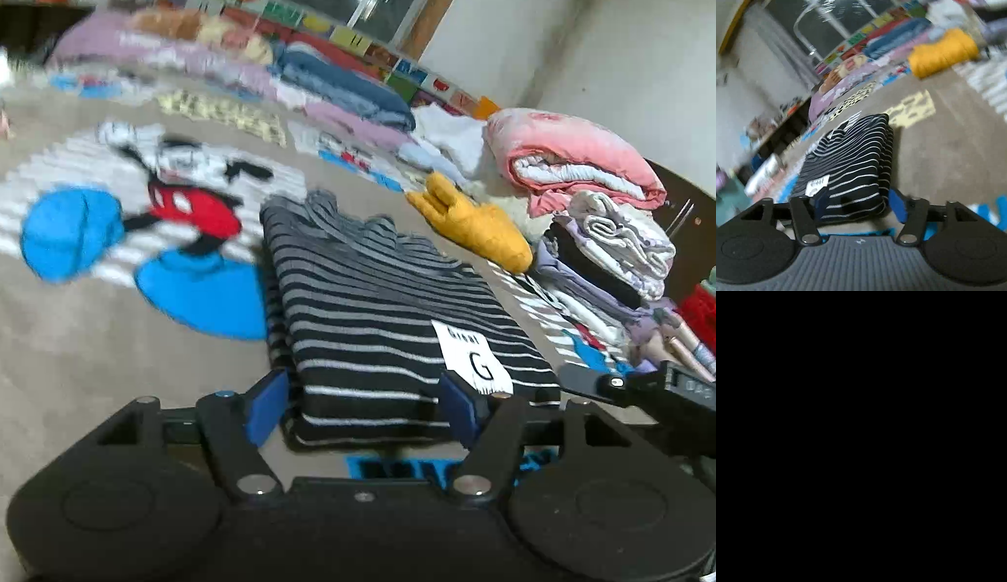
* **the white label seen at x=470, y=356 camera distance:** 19.2 cm
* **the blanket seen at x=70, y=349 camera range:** 12.4 cm
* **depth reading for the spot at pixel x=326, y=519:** 5.1 cm
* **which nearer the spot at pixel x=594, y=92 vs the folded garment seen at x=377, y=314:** the folded garment seen at x=377, y=314
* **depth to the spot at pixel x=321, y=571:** 4.0 cm
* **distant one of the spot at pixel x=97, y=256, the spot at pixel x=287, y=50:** the spot at pixel x=287, y=50
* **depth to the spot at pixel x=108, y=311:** 15.2 cm
